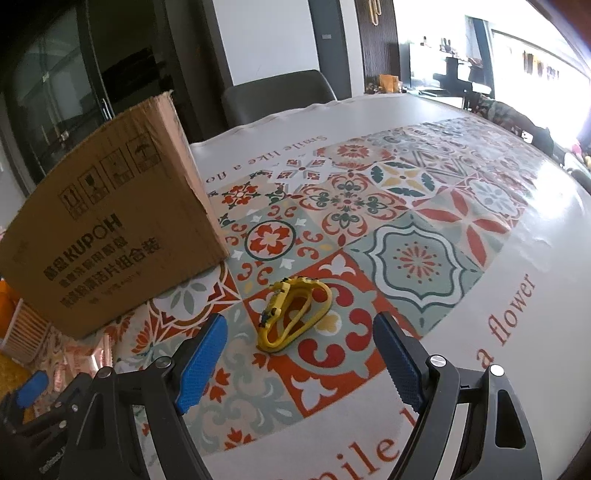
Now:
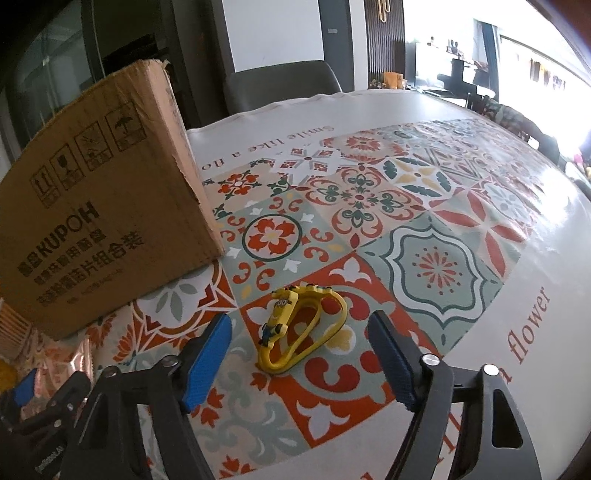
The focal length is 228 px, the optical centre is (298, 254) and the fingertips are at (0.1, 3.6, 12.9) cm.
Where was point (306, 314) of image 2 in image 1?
[299, 302]
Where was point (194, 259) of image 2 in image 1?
[203, 262]
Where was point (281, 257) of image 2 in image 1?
[278, 256]
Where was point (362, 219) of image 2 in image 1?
[348, 221]
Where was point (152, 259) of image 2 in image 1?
[167, 262]
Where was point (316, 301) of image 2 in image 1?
[307, 291]
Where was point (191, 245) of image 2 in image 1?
[200, 249]
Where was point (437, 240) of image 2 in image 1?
[417, 236]
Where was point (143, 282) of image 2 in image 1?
[159, 283]
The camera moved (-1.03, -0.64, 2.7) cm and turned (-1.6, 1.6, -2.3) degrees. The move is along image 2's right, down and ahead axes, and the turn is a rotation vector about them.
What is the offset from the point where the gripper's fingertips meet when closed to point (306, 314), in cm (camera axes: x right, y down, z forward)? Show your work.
Same point in image 1: (299, 302)
Lens distortion: small
Without the rotation = (299, 302) rotated by (1.6, -1.6, 2.3) degrees = (291, 295)
Disparity in y = 295 - 314 = -19 px
Pixels from centre = 295 - 254 = 41 px
Depth = (focal length · move down - pixels from centre · move ahead) / disparity = (228 · (-0.64) - 41 · 2.7) / (-19) = (-145.92 - 110.7) / (-19) = -256.62 / (-19) = 13.5 cm
Right of the camera = (x - centre x) · depth / focal length = (306 - 298) · 13.5 / 228 = 0.5 cm
Down from the camera = (y - centre y) · depth / focal length = (314 - 254) · 13.5 / 228 = 3.6 cm
Offset = (right, down, depth) - fingertips = (0.5, 3.6, 13.5) - (0.1, 3.6, 12.9) = (0.4, 0.0, 0.6) cm
Between the fingers? maybe
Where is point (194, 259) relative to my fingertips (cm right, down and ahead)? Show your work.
Same point in image 1: (203, 262)
Lens distortion: small
Without the rotation = (203, 262) rotated by (1.6, -1.6, 2.3) degrees = (195, 252)
Disparity in y = 252 - 259 = -7 px, too small to triangulate
Depth ≈ 15.6 cm
Right of the camera ≈ -7.7 cm
Down from the camera ≈ 0.4 cm
Offset = (right, down, depth) - fingertips = (-7.7, 0.4, 15.6) - (0.1, 3.6, 12.9) = (-7.8, -3.2, 2.7) cm
Between the fingers? no
